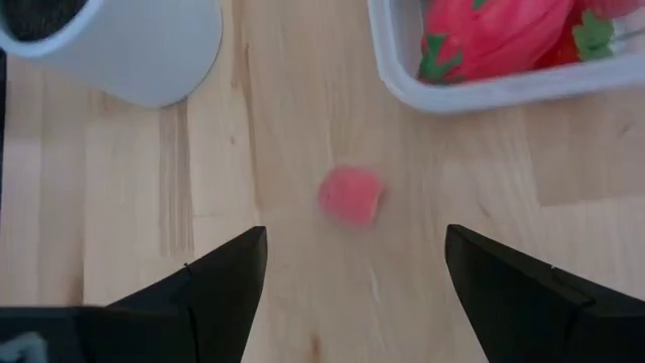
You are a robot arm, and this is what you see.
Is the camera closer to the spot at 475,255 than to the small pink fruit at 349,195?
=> yes
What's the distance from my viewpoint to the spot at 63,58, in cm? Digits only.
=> 15.7
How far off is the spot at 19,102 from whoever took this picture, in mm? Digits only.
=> 273
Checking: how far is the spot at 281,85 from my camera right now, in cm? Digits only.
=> 19.4
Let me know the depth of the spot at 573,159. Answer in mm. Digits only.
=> 142
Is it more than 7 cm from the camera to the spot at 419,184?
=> yes
